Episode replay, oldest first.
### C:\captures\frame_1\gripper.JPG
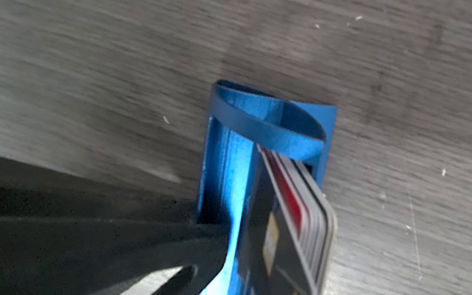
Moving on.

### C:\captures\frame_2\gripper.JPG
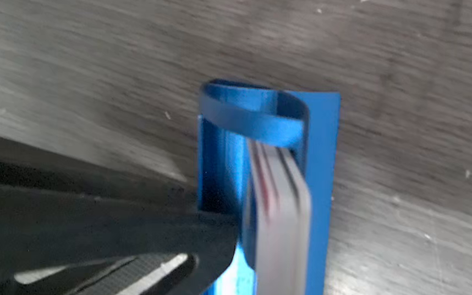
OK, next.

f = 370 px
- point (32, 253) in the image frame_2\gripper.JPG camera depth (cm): 8.6
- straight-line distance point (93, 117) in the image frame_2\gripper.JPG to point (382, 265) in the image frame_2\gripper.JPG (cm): 12.1
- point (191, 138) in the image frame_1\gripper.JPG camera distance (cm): 14.8
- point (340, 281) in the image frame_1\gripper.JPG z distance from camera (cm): 14.7
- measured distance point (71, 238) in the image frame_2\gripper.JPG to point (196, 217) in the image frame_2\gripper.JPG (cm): 3.3
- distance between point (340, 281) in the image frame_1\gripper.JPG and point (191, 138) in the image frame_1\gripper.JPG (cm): 7.8
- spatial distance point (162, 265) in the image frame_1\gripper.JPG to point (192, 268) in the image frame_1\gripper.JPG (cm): 1.6
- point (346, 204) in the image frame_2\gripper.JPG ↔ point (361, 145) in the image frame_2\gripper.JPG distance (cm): 2.0
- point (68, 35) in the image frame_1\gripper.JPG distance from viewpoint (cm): 15.2
